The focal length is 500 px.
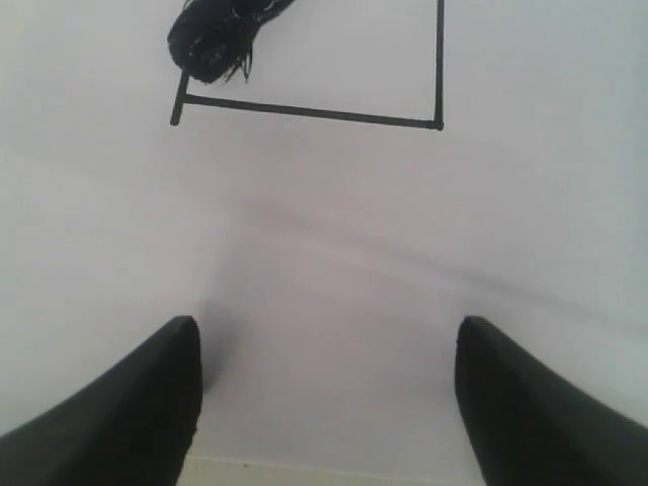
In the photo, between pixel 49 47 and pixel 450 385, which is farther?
pixel 49 47

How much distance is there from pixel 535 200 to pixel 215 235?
9.6cm

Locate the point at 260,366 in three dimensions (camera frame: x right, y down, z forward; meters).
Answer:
(-0.016, 0.039, 0.132)

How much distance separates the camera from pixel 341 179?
0.498ft

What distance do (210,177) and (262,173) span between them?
0.052 feet

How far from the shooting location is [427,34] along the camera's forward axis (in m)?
0.171

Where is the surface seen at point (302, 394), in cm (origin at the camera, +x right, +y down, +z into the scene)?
(-0.5, 4.5, 13.0)

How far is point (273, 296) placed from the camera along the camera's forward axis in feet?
0.455

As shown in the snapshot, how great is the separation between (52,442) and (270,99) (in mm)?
117

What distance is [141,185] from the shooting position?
0.490 feet

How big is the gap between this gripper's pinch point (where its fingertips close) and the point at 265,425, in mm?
27

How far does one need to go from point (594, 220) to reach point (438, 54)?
0.072 meters

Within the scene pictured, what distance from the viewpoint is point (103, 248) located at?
14.2cm

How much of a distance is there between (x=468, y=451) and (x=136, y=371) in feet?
0.280

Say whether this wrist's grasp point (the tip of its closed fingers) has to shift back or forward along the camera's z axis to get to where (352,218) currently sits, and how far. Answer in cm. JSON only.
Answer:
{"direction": "forward", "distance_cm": 2.8}

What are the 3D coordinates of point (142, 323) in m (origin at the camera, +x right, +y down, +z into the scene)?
(-0.049, 0.028, 0.135)

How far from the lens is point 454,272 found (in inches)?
5.64

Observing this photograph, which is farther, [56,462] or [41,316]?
[41,316]

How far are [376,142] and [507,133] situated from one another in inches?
1.65

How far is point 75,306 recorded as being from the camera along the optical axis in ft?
0.449

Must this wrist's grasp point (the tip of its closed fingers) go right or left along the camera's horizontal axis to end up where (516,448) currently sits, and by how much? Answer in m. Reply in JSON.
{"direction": "right", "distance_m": 0.032}

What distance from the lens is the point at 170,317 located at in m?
0.136

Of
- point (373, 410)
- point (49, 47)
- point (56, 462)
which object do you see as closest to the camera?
point (56, 462)

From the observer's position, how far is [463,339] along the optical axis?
11.4 centimetres

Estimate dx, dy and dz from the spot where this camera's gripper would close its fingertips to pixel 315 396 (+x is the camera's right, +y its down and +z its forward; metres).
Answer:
(-0.003, 0.014, 0.011)

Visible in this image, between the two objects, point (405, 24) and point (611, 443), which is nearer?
point (611, 443)

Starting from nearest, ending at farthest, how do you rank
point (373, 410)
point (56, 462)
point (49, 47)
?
point (56, 462) → point (373, 410) → point (49, 47)
